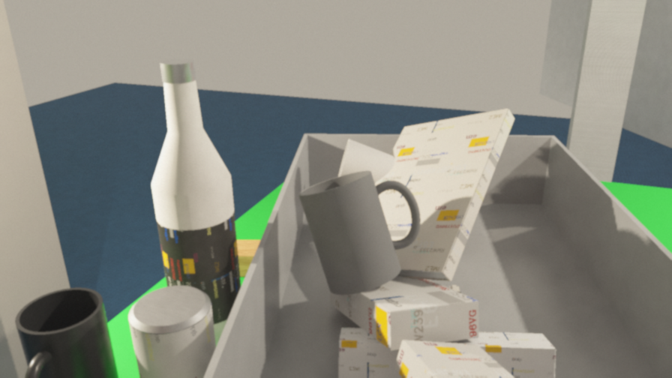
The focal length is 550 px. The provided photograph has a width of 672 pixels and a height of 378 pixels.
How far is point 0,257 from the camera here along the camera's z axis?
1577 mm

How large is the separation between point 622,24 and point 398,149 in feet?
4.609

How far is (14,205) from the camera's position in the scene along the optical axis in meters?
1.598

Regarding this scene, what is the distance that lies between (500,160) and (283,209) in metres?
0.407

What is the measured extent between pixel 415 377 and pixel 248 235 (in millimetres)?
441

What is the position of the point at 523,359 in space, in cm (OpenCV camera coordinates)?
(17.2, 15.6, 50.6)

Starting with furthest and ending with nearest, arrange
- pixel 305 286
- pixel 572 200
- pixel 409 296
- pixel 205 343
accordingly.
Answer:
1. pixel 572 200
2. pixel 305 286
3. pixel 409 296
4. pixel 205 343

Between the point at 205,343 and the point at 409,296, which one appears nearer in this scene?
the point at 205,343

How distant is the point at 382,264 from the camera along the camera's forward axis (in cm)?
55.6

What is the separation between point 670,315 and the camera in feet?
1.703

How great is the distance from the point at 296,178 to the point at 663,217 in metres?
0.583

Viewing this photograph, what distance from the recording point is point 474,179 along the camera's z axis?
24.79 inches

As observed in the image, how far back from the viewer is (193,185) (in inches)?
20.08

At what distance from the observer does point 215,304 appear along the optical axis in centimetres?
56.0

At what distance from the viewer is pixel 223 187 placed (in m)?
0.528

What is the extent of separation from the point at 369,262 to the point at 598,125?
165.7 centimetres

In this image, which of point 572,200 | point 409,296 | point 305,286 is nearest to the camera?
point 409,296

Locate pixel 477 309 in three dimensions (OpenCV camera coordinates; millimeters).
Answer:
(132, 112, 515)

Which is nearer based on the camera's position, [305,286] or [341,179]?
[341,179]

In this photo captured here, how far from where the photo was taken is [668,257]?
52.3 cm

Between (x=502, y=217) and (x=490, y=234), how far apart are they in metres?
0.065

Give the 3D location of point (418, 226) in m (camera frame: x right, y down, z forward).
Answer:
(0.087, 0.039, 0.578)

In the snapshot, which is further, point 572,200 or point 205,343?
point 572,200
